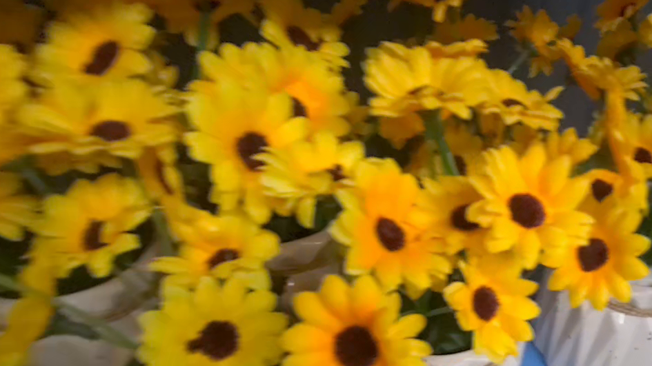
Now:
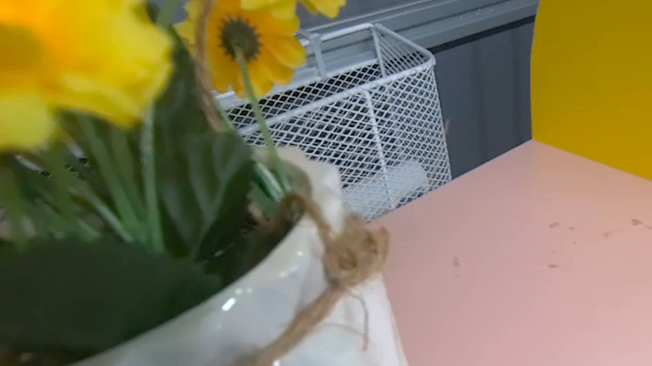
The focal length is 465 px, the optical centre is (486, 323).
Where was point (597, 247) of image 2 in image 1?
out of view
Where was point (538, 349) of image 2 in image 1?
out of view
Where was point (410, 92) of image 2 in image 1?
out of view
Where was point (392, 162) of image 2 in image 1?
out of view
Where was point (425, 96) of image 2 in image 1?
out of view
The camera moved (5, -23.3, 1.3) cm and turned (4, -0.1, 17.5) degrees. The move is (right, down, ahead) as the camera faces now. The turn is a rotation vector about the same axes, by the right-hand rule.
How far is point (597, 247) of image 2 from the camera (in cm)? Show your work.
In image 1: out of view, so can't triangulate
Depth by eye: about 21.8 cm
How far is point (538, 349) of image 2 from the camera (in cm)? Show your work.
In image 1: out of view, so can't triangulate
Depth by eye: about 17.1 cm
